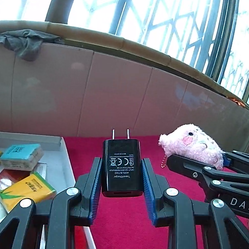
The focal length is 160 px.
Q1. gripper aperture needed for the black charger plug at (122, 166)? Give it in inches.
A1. About 1.1 in.

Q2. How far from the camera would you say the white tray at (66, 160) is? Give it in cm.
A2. About 30.6 cm.

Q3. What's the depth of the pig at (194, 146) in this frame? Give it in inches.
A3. About 5.7 in.

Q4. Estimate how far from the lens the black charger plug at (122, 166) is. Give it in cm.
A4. About 10.8 cm.

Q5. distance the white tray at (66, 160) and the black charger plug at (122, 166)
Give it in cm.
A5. About 23.2 cm.

